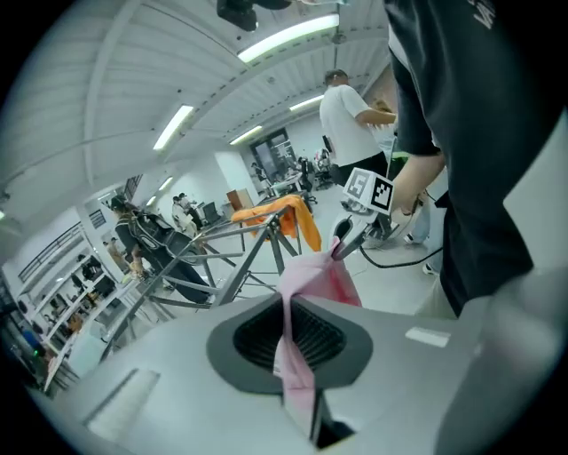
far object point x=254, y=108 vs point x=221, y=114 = point x=254, y=108
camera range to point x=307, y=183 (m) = 2.92
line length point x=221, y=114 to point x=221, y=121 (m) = 0.36
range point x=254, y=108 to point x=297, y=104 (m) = 1.17
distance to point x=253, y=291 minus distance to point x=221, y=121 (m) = -1.40
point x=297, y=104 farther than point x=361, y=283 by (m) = 1.79
